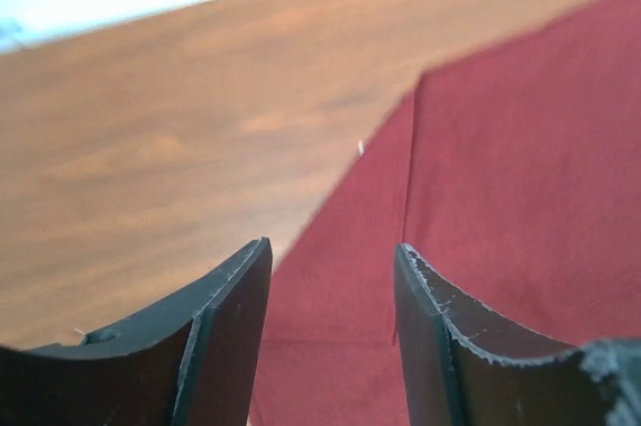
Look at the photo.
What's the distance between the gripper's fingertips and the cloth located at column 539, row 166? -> 289 millimeters
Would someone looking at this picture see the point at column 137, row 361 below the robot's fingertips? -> yes
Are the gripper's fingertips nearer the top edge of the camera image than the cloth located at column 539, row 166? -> no
